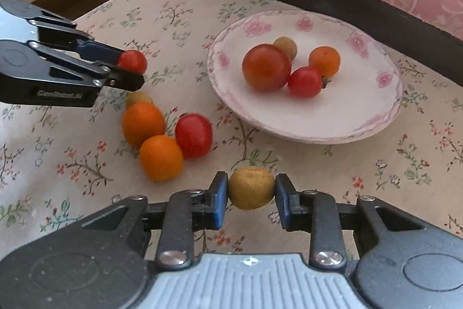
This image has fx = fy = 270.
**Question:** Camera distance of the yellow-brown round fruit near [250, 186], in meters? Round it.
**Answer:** Depth: 0.13 m.

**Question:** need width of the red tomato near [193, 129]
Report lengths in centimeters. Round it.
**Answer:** roughly 3 cm

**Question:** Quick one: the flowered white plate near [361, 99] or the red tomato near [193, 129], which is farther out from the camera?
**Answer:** The flowered white plate is the farther one.

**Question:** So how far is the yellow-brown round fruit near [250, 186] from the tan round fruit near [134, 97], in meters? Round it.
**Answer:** Roughly 0.14 m.

